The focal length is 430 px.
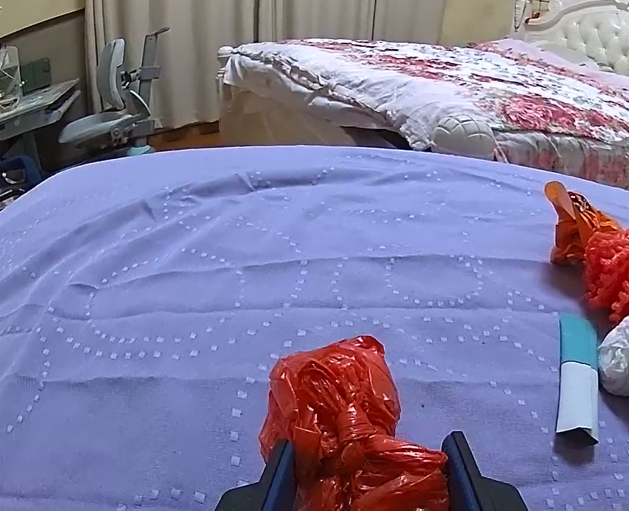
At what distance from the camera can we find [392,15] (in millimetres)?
2795

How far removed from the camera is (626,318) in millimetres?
171

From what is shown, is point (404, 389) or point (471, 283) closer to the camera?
point (404, 389)

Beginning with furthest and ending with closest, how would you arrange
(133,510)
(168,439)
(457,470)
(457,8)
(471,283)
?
1. (457,8)
2. (471,283)
3. (168,439)
4. (133,510)
5. (457,470)

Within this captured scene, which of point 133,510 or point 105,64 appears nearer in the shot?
point 133,510

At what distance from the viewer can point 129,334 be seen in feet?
0.68

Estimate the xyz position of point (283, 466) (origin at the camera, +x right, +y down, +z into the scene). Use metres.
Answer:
(-0.009, 0.051, 0.096)

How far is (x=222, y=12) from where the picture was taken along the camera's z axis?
2.41m

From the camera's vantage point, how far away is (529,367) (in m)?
0.18

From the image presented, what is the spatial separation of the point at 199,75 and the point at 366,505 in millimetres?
2918

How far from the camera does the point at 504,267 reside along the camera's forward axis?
0.26 metres

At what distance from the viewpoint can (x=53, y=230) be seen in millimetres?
320

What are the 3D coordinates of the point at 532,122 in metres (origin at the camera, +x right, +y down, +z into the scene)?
(0.376, -0.258, 0.679)

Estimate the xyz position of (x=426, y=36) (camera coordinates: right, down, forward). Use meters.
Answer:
(0.796, -1.764, 2.984)

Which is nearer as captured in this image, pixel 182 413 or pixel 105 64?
pixel 182 413

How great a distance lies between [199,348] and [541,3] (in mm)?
3208

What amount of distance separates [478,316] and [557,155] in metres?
0.64

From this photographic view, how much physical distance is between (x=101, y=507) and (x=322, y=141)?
3.244 feet

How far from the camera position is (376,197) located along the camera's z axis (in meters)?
0.34

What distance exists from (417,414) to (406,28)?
3.33 m

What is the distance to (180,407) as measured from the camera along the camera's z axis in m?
0.17

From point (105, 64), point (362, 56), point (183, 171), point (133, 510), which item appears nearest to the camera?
point (133, 510)

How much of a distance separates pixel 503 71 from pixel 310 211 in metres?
1.37
